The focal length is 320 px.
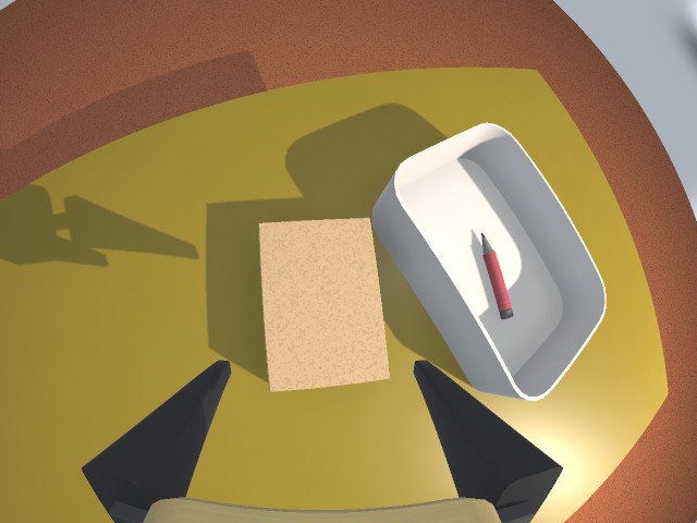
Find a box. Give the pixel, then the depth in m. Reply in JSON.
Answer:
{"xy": [321, 304], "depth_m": 0.235}

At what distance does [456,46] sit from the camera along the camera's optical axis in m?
1.781

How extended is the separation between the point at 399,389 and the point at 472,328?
87 millimetres

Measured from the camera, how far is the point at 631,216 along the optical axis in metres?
1.755

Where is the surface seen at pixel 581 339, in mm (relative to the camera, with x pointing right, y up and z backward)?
(231, -76, -255)

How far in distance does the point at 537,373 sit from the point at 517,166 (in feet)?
0.694

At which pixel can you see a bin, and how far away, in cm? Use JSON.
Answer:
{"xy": [526, 245], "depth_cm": 33.6}

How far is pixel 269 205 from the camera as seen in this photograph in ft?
0.958

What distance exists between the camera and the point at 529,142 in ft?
1.280

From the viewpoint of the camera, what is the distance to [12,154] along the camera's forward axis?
1024mm

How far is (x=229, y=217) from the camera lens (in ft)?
0.924

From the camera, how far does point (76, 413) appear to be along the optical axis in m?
0.203

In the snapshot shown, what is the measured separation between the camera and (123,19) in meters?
1.388

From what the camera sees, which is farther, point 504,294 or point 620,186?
point 620,186

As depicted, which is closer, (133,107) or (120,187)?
(120,187)

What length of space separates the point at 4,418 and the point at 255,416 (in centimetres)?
30.4

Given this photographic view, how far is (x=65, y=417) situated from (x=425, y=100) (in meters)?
0.540

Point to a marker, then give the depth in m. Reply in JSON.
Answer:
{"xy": [497, 280], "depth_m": 0.302}

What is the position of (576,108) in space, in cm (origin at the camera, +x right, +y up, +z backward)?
(185.2, 120.3, -193.0)

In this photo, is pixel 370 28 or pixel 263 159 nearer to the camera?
pixel 263 159
